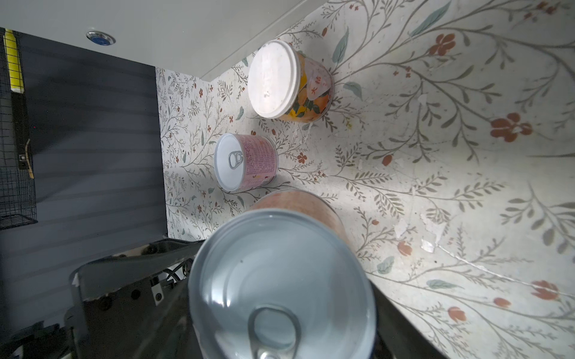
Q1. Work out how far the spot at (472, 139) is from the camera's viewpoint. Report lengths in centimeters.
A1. around 15.3 centimeters

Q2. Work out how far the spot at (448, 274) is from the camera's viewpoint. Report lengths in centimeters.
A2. around 16.9 centimeters

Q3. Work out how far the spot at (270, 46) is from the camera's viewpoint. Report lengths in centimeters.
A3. around 18.7 centimeters

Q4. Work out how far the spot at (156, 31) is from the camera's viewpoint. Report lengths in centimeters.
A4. around 25.2 centimeters

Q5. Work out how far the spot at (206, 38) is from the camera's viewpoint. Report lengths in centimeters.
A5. around 27.2 centimeters

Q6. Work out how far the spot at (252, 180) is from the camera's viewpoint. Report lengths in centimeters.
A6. around 27.2 centimeters

